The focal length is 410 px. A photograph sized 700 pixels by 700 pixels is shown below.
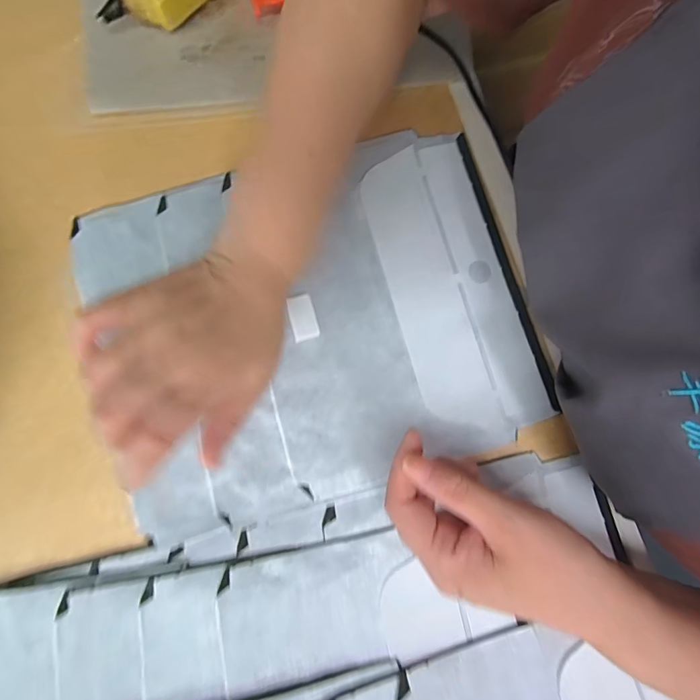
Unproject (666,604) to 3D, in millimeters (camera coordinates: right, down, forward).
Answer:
(163, 131, 213)

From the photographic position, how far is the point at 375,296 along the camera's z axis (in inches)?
12.14

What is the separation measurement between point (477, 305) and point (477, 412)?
80 millimetres

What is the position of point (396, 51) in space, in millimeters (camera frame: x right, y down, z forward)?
(28, -179, 248)

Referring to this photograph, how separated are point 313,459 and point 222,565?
0.297 feet

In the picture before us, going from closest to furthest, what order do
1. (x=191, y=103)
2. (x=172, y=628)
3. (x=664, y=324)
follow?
(x=664, y=324) < (x=172, y=628) < (x=191, y=103)

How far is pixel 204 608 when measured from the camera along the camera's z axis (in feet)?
0.874

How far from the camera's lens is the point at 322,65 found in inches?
9.10

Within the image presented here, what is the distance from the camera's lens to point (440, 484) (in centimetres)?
21.6

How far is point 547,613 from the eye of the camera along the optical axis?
0.201 meters

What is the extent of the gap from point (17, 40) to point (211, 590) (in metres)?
0.446

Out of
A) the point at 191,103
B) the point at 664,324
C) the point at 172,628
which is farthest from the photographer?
the point at 191,103

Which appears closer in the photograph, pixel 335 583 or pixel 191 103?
pixel 335 583

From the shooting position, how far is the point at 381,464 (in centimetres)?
29.2

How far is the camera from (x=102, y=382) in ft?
0.656

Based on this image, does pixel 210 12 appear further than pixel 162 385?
Yes

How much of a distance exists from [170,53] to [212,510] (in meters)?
0.357

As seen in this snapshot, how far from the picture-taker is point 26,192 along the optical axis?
0.320 m

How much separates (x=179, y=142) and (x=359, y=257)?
16.6 cm

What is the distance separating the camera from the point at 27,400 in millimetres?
295

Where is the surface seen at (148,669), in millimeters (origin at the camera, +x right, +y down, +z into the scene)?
(-127, 200, 259)

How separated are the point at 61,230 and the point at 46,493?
7.66 inches
